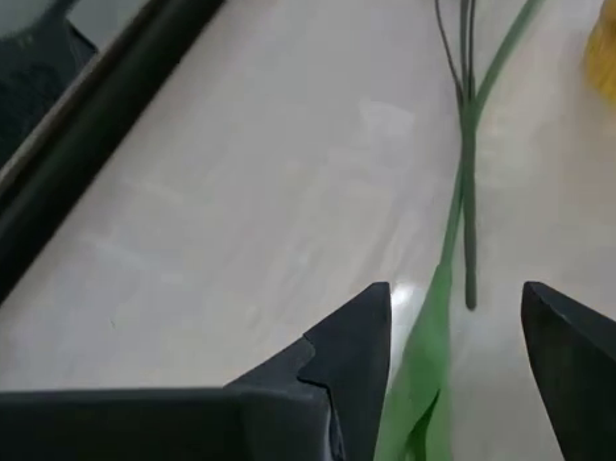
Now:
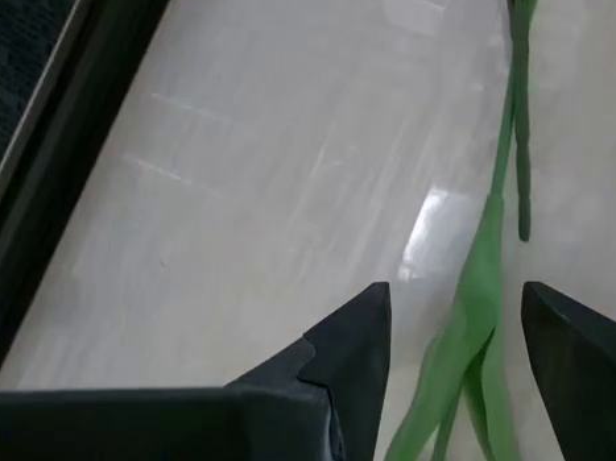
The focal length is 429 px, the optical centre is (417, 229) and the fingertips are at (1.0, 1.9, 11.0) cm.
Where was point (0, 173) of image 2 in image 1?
out of view
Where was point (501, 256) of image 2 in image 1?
[449, 322]
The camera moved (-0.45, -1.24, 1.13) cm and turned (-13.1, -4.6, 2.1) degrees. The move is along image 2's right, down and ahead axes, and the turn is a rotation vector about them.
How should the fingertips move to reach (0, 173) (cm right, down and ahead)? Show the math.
In image 1: out of view, so can't triangulate
Depth by eye ~ 18.3 cm
Right of the camera ~ -18.0 cm
Down from the camera ~ -2.4 cm
Offset = (right, down, depth) - fingertips = (-18.0, -2.4, 18.3) - (1.0, 1.9, 11.0) = (-19.0, -4.3, 7.3) cm
Would the fingertips close on that exact spot? no
